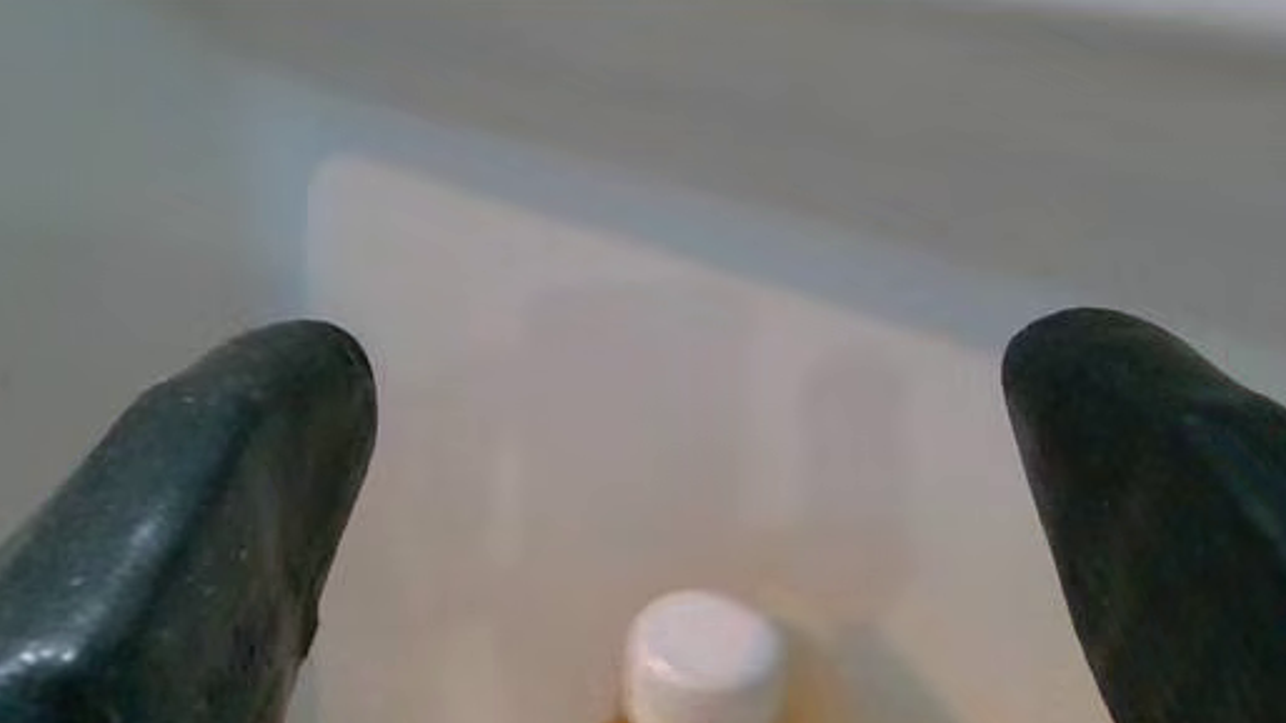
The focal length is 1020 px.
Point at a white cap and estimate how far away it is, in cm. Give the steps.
Location: (704, 661)
Endpoints: (624, 679), (784, 679)
Size in the image = 784 - 624 = 160 px
True size ≈ 2.8 cm
Distance = focal length * true size / size in the image = 1020 * 2.8 / 160 = 17.9 cm
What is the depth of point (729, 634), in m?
0.176
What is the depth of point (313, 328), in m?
0.091
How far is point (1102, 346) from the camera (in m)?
0.087
